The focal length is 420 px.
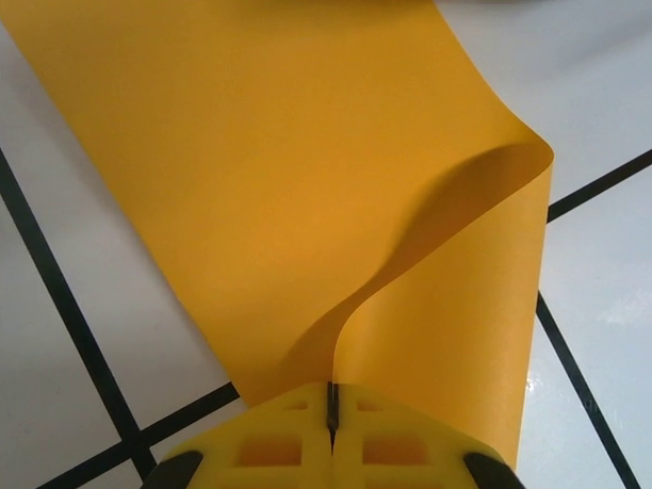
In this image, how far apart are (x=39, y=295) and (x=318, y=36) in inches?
3.44

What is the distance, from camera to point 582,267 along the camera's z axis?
113mm

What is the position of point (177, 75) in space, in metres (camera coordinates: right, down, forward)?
(-0.034, -0.039, 0.098)

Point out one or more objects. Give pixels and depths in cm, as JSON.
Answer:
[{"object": "paper", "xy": [309, 175], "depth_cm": 10.1}]

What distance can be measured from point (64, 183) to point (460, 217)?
0.092 meters

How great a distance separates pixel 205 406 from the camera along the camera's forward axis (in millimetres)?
90

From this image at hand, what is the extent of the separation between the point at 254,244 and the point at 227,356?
25 mm

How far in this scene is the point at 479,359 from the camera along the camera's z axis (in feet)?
0.320

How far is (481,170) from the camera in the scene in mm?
109

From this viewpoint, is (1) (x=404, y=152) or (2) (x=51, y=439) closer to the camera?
(2) (x=51, y=439)

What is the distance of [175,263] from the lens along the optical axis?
0.093 m

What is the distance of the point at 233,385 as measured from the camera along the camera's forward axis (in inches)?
3.61

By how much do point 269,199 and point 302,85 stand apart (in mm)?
30

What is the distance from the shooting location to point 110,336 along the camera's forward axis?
0.291 ft

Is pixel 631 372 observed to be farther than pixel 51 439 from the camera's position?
Yes

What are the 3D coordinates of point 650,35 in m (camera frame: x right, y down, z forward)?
(0.099, -0.064, 0.129)

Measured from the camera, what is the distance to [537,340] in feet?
0.355

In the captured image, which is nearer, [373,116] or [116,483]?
[116,483]
